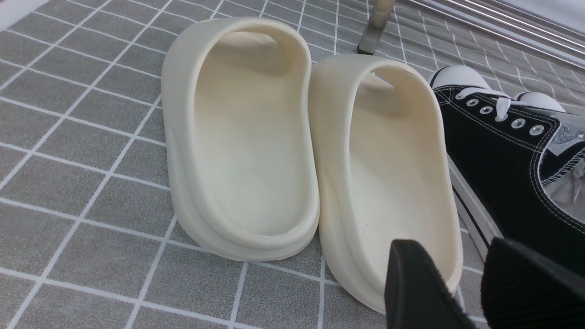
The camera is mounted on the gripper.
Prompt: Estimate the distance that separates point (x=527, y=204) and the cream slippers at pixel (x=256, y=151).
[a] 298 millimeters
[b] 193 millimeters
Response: b

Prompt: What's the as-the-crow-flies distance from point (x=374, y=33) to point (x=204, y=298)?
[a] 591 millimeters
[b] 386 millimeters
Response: b

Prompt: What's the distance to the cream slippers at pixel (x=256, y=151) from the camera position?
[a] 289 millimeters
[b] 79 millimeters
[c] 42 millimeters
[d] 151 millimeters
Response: a

